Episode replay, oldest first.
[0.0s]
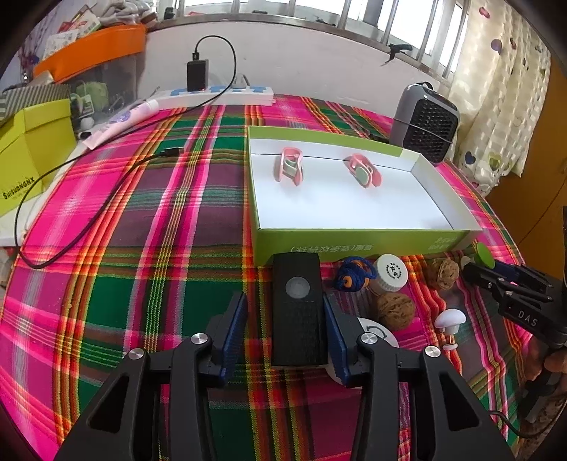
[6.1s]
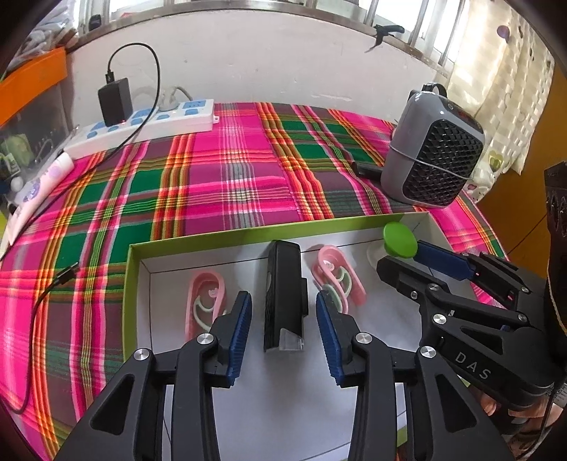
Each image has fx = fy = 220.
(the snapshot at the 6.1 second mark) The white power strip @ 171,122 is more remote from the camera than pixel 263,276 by 8.1 cm.
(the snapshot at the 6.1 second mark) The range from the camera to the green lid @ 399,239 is 14.7 cm.
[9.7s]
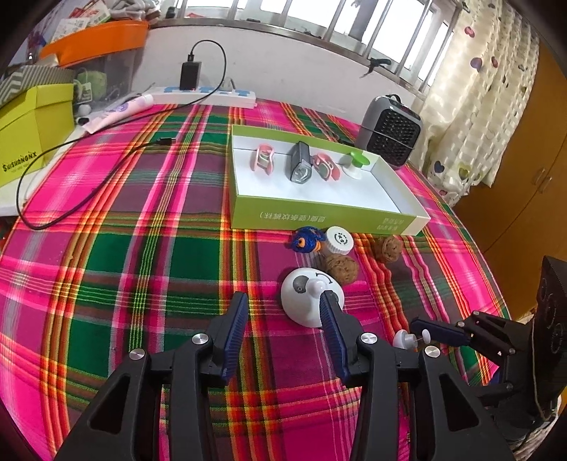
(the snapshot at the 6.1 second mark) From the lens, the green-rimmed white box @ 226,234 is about 12.5 cm away.
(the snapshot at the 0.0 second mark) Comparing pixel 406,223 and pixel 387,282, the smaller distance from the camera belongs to pixel 387,282.
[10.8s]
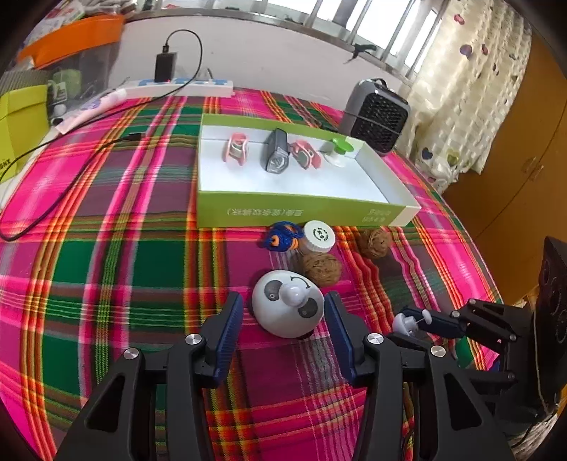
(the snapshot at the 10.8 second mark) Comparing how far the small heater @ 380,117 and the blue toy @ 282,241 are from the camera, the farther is the small heater.
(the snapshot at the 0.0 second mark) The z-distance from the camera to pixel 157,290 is 12.0 cm.
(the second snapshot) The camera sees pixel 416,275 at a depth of 11.5 cm.
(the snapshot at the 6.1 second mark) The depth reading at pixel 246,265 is 14.9 cm.
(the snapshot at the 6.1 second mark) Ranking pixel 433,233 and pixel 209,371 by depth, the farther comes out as pixel 433,233.
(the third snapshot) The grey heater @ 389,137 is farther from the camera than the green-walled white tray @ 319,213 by 14.3 cm.
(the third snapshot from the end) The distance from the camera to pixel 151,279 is 13.0 cm.
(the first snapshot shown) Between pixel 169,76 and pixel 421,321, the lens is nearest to pixel 421,321.
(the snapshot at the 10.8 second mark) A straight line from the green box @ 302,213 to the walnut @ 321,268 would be 5.1 cm long.
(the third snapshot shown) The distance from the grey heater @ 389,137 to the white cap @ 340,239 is 27.5 cm.
